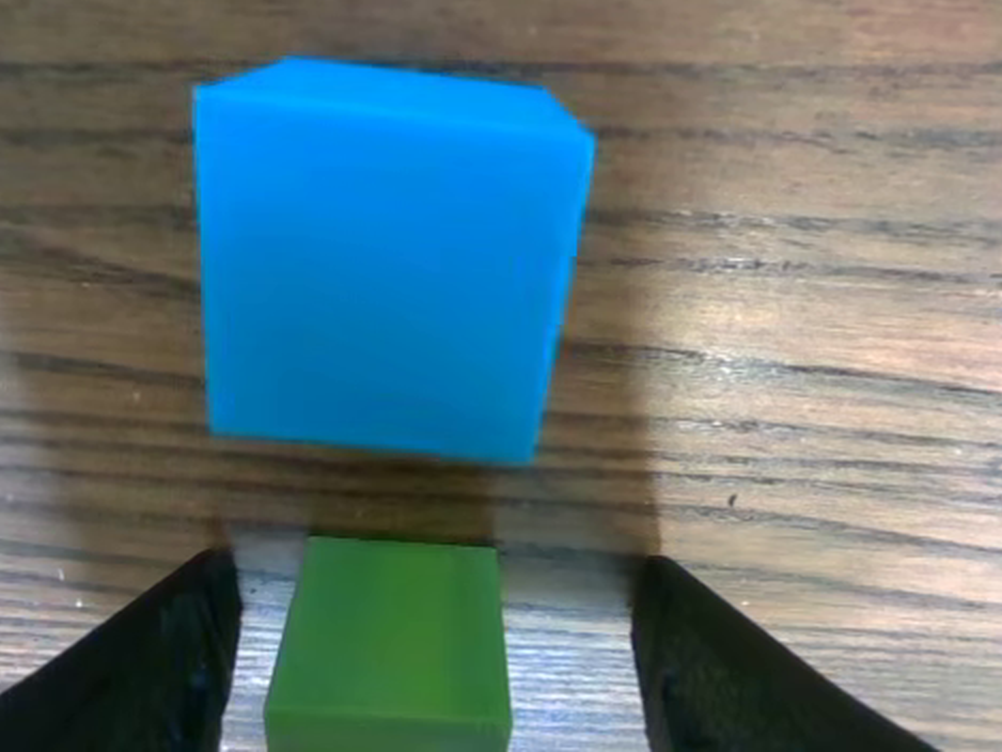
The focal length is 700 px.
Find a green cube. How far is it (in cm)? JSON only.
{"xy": [389, 669], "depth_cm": 7.7}
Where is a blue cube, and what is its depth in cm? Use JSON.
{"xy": [394, 182], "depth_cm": 4.8}
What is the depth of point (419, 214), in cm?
4.9
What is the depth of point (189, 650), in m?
0.081
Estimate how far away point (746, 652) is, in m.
0.070
